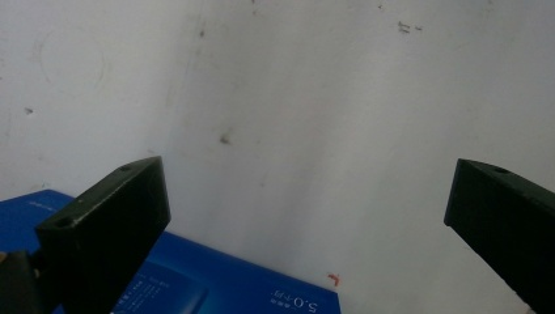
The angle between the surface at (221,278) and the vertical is 7 degrees.
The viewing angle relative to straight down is 10 degrees.
